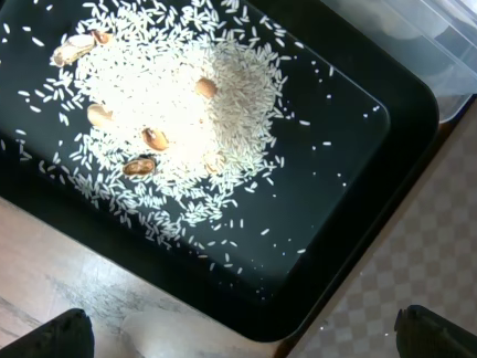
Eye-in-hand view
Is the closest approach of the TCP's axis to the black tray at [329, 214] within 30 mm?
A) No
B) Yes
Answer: A) No
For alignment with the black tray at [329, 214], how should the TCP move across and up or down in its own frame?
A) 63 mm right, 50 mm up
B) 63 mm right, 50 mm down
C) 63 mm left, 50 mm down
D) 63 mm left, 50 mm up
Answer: B) 63 mm right, 50 mm down
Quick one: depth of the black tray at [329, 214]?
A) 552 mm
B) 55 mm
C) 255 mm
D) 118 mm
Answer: C) 255 mm
